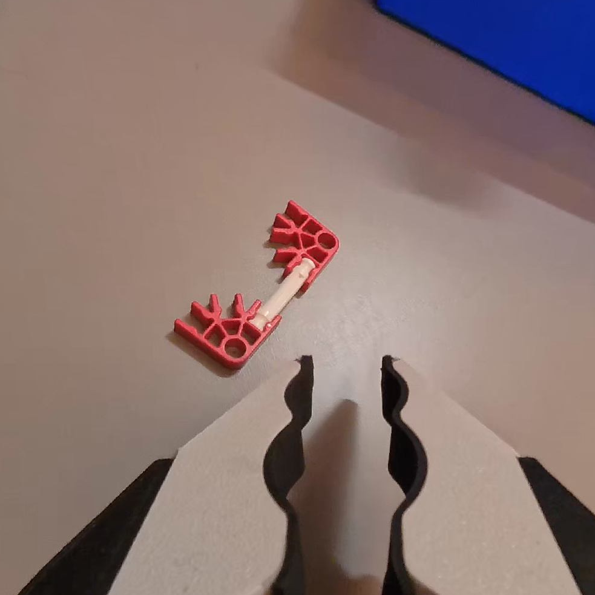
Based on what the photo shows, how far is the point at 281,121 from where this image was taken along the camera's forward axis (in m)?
0.208

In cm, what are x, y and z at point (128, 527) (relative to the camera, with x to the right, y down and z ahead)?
(-2.7, 3.7, 7.5)

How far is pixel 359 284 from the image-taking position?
0.601ft

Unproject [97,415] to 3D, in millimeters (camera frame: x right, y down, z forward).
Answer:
(-56, 35, 139)

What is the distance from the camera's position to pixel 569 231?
0.227 metres

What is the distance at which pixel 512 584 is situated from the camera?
6.0 cm

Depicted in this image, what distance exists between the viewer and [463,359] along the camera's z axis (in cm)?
18.0

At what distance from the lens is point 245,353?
0.153 m

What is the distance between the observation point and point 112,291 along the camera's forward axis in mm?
158

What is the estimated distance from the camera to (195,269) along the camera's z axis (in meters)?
0.169

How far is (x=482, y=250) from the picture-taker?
207 mm
